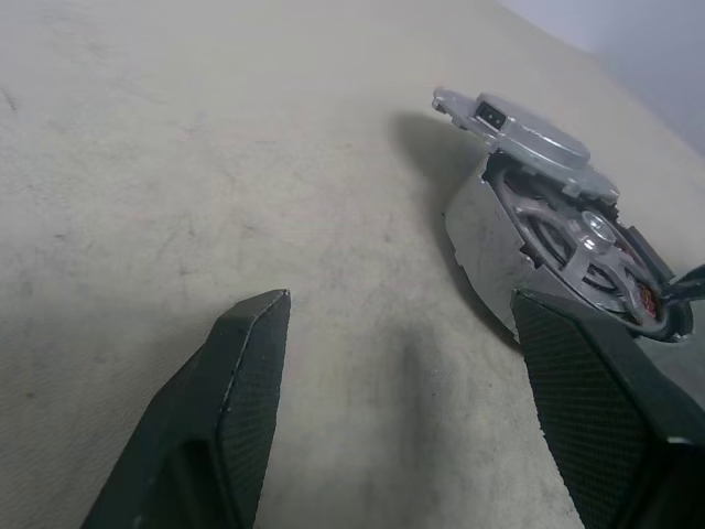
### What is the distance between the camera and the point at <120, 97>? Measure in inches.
~5.1 in

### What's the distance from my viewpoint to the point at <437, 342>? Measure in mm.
~120 mm

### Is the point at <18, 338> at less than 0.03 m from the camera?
no

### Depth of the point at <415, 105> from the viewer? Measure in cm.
~21.6 cm

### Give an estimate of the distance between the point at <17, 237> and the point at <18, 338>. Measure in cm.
~2.5 cm

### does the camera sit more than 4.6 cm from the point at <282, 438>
yes

